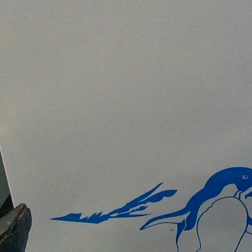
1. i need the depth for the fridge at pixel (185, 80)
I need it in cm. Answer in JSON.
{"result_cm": 19.9}
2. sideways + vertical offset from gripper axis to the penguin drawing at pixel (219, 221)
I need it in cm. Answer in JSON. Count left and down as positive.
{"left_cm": -7.1, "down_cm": 10.7}
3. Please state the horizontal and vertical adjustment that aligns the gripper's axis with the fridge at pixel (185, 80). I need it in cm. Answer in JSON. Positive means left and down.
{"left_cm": -3.2, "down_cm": -1.1}
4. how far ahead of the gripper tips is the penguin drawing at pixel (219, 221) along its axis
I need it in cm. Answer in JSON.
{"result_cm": 11.3}
